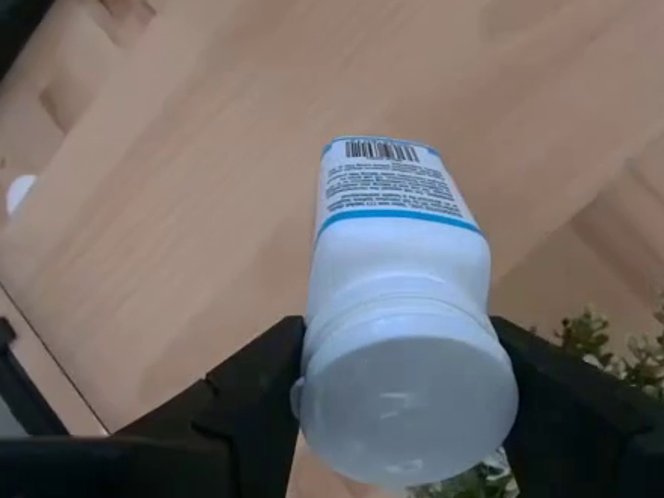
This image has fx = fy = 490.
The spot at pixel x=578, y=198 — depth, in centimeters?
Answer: 18.1
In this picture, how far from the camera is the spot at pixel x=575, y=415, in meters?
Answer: 0.068
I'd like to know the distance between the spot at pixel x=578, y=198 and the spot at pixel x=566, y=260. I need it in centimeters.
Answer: 14.7
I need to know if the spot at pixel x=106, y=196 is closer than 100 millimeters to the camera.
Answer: No.
